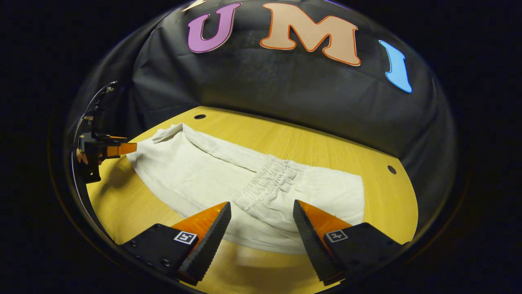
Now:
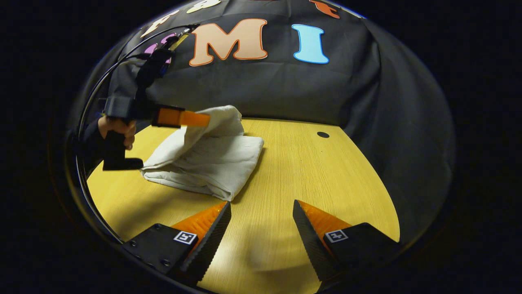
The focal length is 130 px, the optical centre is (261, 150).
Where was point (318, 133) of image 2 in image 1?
[388, 167]
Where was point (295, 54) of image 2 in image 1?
[387, 74]
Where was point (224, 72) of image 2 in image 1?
[306, 66]
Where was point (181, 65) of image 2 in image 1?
[243, 43]
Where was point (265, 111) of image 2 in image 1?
[342, 128]
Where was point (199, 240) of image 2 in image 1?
on the gripper
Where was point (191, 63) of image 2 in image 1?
[264, 43]
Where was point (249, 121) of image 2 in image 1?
[323, 137]
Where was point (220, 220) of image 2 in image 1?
on the gripper
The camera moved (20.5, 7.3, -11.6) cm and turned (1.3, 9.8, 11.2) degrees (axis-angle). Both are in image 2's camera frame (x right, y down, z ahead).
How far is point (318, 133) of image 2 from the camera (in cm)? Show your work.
Match in image 1: (388, 167)
Lens distortion: too large to triangulate
Depth by eye ~ 53.4 cm
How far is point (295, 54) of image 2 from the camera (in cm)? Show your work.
Match in image 1: (387, 74)
Lens distortion: too large to triangulate
Depth by eye ~ 39.6 cm
